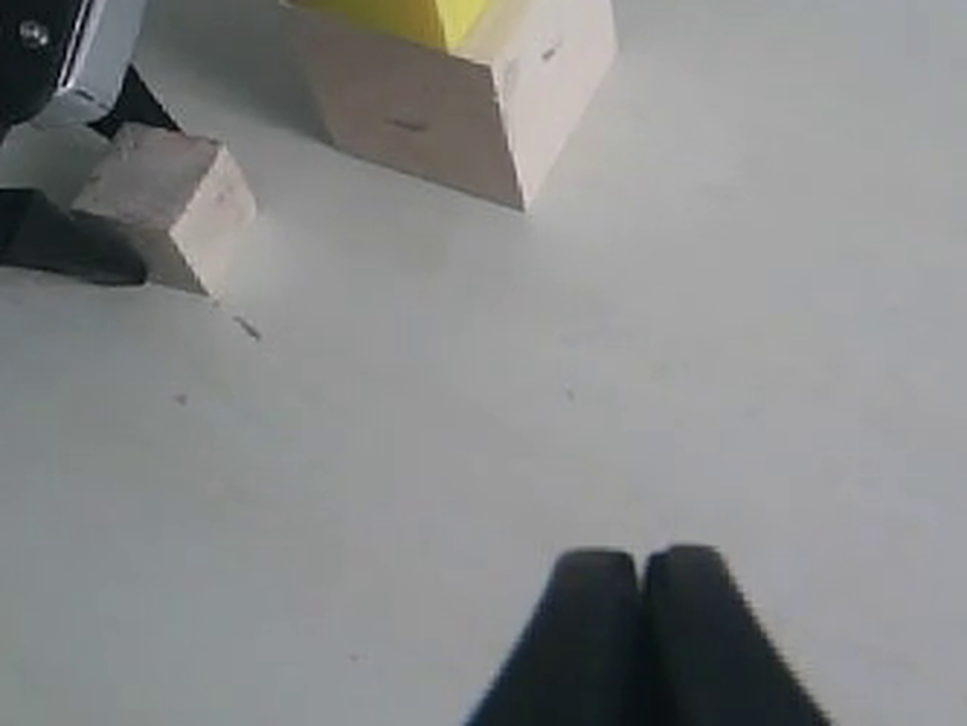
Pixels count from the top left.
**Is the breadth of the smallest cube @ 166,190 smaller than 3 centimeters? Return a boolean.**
false

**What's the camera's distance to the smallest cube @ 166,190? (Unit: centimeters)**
48.1

